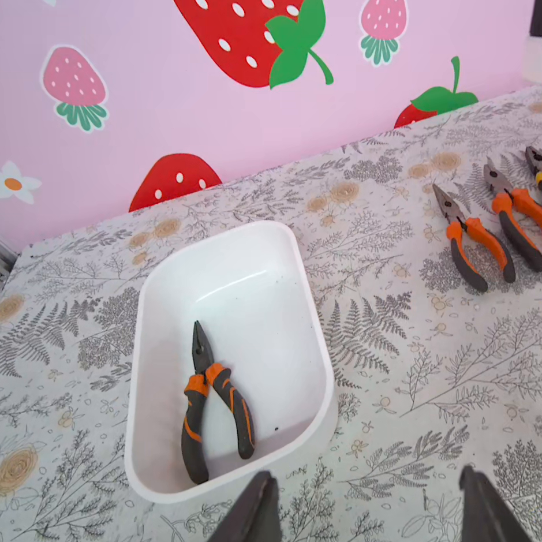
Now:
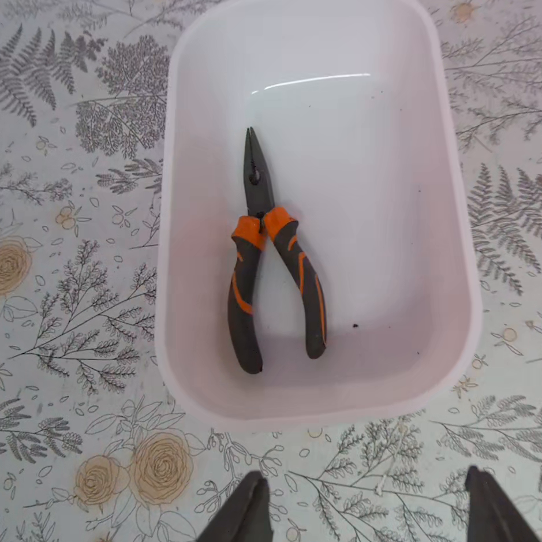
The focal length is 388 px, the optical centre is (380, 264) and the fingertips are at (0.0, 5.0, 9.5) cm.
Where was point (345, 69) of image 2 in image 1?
[254, 271]
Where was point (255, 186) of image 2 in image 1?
[200, 355]
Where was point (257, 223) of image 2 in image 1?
[201, 377]
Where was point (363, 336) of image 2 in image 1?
[281, 433]
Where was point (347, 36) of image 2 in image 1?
[252, 252]
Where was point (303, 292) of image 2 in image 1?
[234, 411]
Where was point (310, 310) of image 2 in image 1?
[239, 422]
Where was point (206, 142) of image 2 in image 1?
[168, 339]
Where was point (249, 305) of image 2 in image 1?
[197, 435]
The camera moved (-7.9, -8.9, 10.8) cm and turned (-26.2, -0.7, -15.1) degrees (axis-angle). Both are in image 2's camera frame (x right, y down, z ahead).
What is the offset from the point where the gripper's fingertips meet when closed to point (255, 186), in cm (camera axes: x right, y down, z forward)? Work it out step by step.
Same point in image 1: (200, 355)
Lens distortion: small, but non-square pixels can throw off triangulation
Estimated depth ≈ 25.7 cm
Right of the camera ≈ -8.2 cm
Down from the camera ≈ -4.8 cm
Offset = (right, down, depth) - fingertips = (-8.2, -4.8, 25.7) - (0.0, 5.0, 9.5) = (-8.2, -9.8, 16.2) cm
Would the fingertips close on that exact spot? no
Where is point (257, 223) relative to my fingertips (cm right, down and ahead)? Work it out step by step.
Same point in image 1: (201, 377)
Lens distortion: small, but non-square pixels can throw off triangulation
Estimated depth ≈ 24.9 cm
Right of the camera = (x - centre x) · depth / focal length = (257 - 380) · 24.9 / 388 = -7.9 cm
Down from the camera = (y - centre y) · depth / focal length = (223 - 264) · 24.9 / 388 = -2.6 cm
Offset = (right, down, depth) - fingertips = (-7.9, -2.6, 24.9) - (0.0, 5.0, 9.5) = (-7.9, -7.6, 15.4) cm
Would the fingertips close on that exact spot? no
